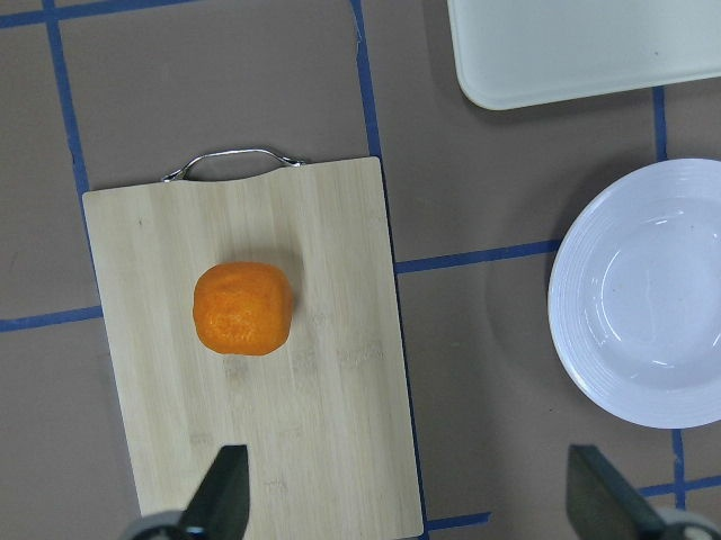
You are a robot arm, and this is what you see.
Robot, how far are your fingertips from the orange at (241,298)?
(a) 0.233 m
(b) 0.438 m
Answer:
a
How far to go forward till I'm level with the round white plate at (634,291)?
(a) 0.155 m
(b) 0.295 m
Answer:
b
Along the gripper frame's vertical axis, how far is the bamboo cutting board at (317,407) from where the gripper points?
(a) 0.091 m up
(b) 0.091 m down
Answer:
b
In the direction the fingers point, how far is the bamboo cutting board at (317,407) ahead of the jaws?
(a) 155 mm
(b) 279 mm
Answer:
b
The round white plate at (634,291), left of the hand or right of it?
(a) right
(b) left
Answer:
a
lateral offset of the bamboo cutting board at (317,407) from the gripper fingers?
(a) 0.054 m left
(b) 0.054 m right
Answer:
a
